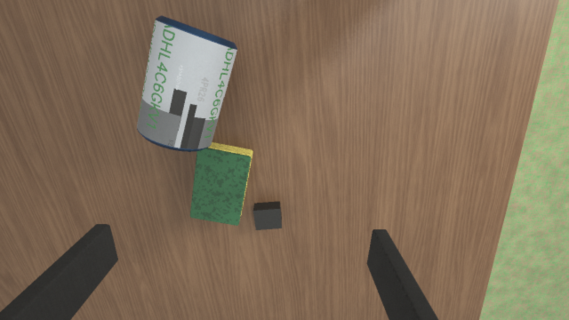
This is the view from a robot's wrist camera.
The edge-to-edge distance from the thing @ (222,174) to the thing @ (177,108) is 0.5 centimeters.
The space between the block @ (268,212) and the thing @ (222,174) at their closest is 1.4 centimeters.
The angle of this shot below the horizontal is 69 degrees.
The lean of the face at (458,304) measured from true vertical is 90 degrees.
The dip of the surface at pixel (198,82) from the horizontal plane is 29 degrees.
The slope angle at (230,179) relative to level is 0 degrees.
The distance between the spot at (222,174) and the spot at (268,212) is 7.6 centimeters.
